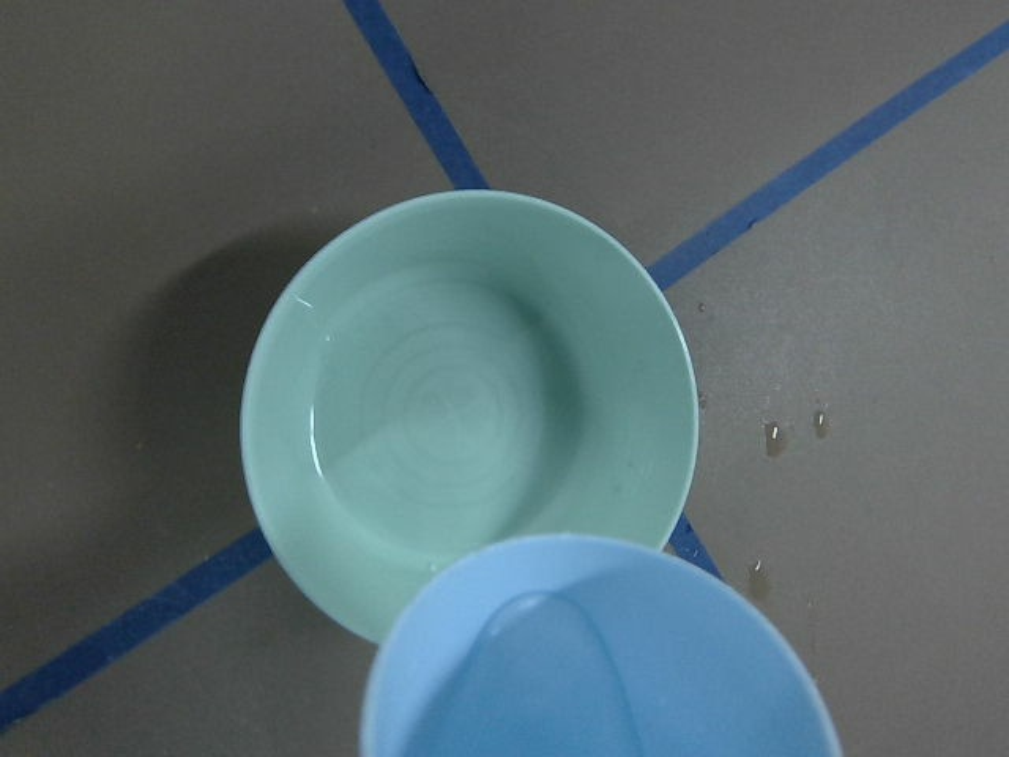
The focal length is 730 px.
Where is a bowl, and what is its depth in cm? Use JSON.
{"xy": [470, 377], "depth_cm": 22.3}
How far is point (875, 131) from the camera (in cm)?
27.1
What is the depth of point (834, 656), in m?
0.26
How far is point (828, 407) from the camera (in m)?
0.26
